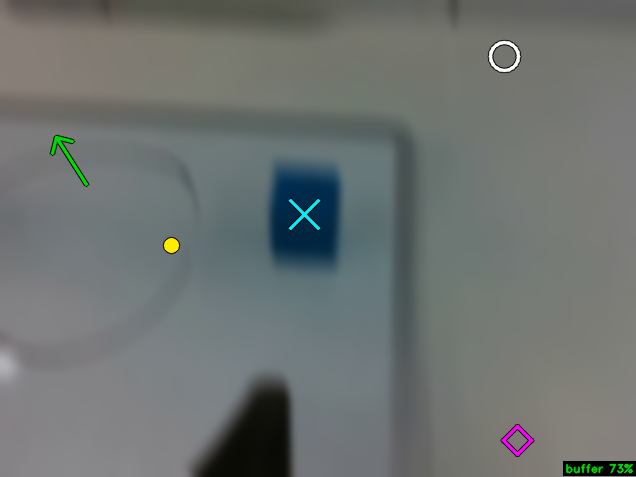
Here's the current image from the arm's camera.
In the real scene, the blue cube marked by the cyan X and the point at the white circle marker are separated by 350 millimeters, point to point.
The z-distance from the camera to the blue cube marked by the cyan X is 443 millimeters.
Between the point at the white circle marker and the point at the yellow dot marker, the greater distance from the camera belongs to the point at the white circle marker.
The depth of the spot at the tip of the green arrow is 574 millimeters.
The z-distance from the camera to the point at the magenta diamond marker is 387 millimeters.
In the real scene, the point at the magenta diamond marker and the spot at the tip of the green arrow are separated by 451 millimeters, point to point.
